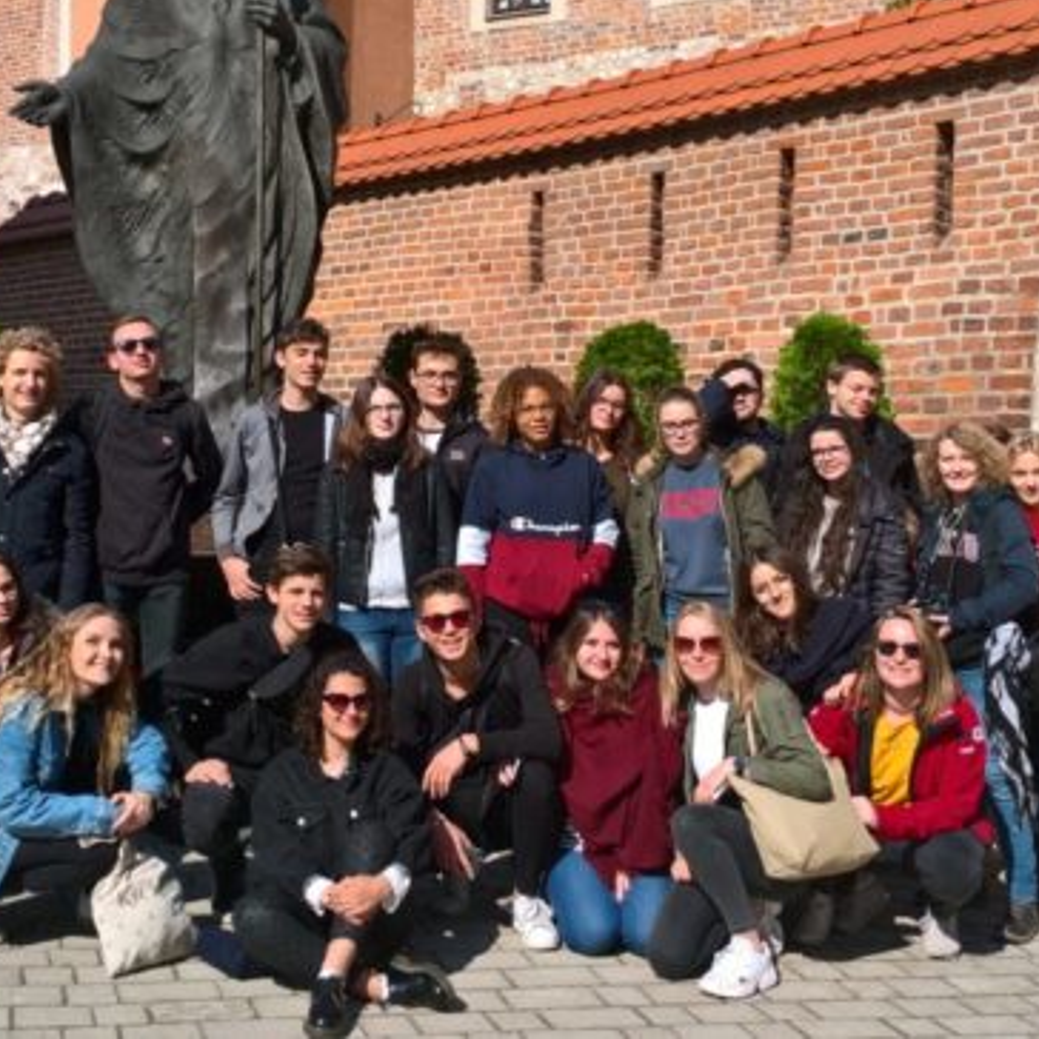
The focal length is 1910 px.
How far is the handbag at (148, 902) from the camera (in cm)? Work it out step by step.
Edges: (123, 843), (155, 967)
True size ≈ 32.8 cm
Apparent size = √((155 − 123)² + (967 − 843)²) = 128 px
Depth = focal length × true size / apparent size = 1910 × 32.8 / 128 = 489.4 cm
